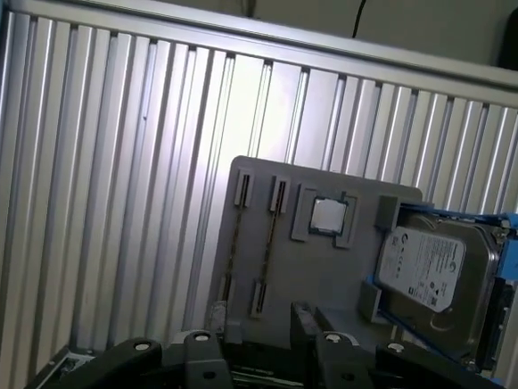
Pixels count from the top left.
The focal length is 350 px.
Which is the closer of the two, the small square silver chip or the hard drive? the hard drive
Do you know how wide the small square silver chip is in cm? 3.3 cm
